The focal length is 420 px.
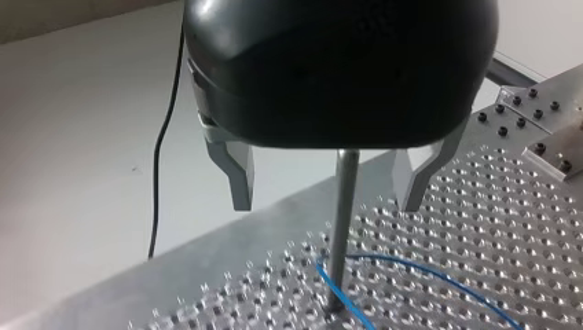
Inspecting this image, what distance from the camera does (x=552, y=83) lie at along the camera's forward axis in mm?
531

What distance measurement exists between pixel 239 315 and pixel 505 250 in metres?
0.229

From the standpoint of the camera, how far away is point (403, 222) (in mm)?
380

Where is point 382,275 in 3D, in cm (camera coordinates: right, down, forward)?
(7.1, 8.0, 34.2)

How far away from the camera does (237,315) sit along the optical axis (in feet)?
1.050

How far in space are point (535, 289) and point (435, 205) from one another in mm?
105

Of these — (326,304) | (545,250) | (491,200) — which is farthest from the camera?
(491,200)

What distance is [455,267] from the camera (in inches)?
13.67

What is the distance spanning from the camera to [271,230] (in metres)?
0.375

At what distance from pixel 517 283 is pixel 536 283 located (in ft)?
0.052

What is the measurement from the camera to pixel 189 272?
0.346 m

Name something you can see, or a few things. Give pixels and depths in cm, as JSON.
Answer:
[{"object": "upright post", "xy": [343, 227], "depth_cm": 25.3}]

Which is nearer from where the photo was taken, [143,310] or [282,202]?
[143,310]

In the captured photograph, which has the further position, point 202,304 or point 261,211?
point 261,211

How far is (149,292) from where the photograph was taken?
0.334 metres

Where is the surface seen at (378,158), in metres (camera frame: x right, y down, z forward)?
(0.087, -0.020, 0.439)

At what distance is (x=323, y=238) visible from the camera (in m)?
0.369

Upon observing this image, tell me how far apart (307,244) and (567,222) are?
23.6 centimetres
